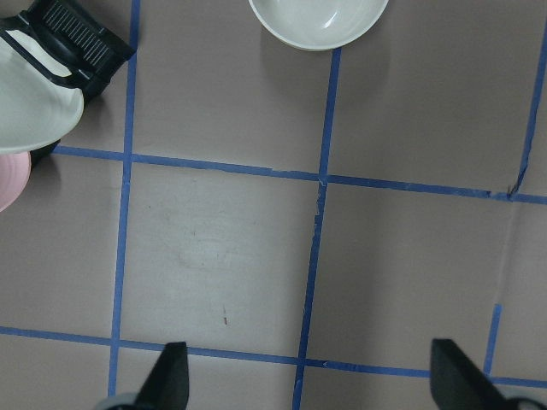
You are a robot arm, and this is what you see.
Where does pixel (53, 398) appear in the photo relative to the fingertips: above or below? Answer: Below.
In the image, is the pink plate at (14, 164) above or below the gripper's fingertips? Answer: Above.
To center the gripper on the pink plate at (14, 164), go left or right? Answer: Left.
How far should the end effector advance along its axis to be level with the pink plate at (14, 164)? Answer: 304 mm.
